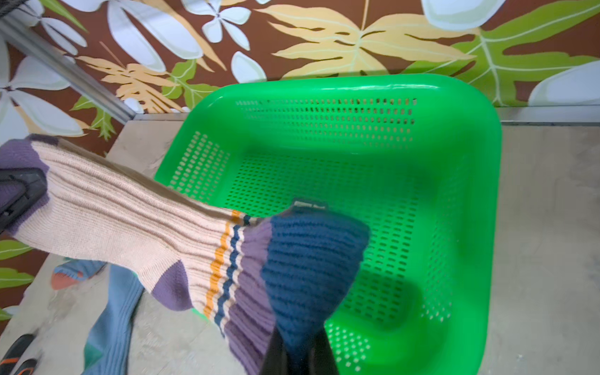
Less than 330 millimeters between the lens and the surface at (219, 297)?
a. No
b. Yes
b. Yes
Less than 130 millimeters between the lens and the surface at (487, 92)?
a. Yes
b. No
b. No
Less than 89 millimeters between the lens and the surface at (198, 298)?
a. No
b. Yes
a. No
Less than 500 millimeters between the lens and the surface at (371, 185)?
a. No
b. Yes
b. Yes
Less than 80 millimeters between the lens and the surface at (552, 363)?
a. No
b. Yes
a. No
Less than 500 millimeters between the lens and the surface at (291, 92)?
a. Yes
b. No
a. Yes
